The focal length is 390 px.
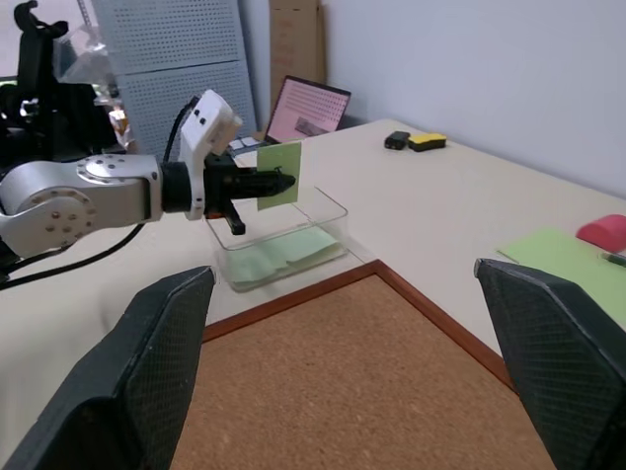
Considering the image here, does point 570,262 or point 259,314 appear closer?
point 259,314

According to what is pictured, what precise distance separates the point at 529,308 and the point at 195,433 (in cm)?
25.4

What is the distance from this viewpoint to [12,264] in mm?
292

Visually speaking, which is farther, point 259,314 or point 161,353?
point 259,314

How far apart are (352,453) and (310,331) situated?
0.11 m

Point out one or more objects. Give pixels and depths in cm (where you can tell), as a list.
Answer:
- green note (279, 157): 41.0 cm
- clear box (329, 209)

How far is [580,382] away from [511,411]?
243 mm

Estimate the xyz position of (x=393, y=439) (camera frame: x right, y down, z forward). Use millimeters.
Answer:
(54, 136, 253)

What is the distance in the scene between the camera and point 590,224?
17.07 inches

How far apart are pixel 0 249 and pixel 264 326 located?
8.34 inches

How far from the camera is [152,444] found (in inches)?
2.52

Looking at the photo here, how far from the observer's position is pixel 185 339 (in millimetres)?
79

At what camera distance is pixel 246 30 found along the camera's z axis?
1.37m

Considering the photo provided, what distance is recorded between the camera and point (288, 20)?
1.07 meters

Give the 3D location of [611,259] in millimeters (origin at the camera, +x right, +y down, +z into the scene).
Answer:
(323, 26, 408)

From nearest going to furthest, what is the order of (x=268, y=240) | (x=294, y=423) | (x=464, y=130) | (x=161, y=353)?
(x=161, y=353)
(x=294, y=423)
(x=268, y=240)
(x=464, y=130)

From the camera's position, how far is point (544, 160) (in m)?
0.62

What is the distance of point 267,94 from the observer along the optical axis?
1.39m
